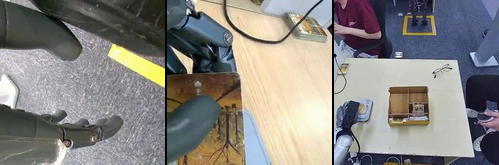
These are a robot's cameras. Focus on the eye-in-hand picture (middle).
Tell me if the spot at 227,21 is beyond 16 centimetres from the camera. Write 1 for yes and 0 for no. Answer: 1
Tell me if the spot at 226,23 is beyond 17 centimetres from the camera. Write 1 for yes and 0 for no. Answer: 1
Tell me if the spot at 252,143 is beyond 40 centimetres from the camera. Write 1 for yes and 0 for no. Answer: 0
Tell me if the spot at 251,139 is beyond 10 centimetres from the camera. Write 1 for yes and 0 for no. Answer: 1
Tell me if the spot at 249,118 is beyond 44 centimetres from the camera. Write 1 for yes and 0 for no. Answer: 0
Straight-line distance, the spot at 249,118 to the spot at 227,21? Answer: 17.1 centimetres
